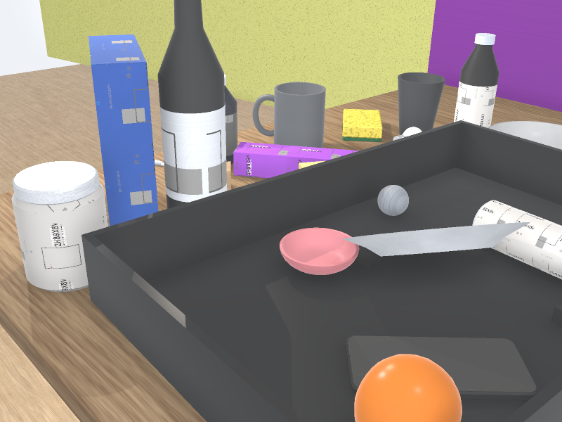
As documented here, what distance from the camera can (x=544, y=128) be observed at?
1047 mm

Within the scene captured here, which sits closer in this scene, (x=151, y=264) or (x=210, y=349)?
(x=210, y=349)

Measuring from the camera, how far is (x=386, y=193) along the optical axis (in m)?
0.791

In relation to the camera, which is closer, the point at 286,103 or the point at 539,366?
the point at 539,366

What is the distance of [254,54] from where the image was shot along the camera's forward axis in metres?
4.093

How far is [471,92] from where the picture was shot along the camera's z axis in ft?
3.260

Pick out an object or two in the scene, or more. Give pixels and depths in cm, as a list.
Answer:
- ball [393, 200]: 78.5 cm
- cup [419, 100]: 105.3 cm

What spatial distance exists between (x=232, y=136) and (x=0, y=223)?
1.156 feet

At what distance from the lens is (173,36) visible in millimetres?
691

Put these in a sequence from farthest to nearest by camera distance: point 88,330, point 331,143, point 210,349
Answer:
1. point 331,143
2. point 88,330
3. point 210,349

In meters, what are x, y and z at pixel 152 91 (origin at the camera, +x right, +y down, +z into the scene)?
(-0.920, -0.855, 4.460)

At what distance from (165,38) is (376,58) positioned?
5.615 ft

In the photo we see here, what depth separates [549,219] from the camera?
2.647ft

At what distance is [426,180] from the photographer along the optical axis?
3.008 feet

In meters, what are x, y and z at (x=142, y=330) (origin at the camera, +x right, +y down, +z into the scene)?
(-0.119, 0.103, 0.538)

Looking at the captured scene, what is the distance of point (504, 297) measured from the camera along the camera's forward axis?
0.642m

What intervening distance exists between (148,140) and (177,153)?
0.052m

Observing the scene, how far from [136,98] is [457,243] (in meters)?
0.358
